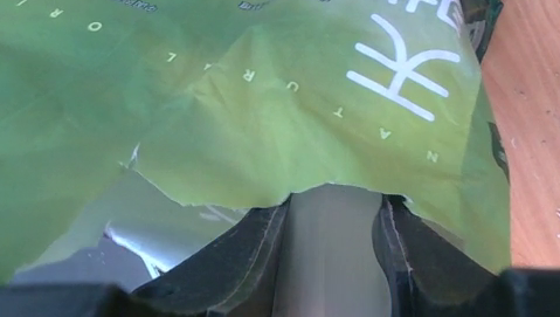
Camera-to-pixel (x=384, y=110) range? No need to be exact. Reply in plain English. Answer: Approximately 12 centimeters.
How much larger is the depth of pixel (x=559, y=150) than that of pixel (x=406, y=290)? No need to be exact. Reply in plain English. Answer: I'd say 22 centimeters.
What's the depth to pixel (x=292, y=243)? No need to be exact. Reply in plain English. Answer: 11 centimeters from the camera.
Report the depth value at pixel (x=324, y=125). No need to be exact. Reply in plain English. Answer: It's 12 centimeters away.
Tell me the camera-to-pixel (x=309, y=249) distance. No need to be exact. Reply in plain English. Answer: 11 centimeters.
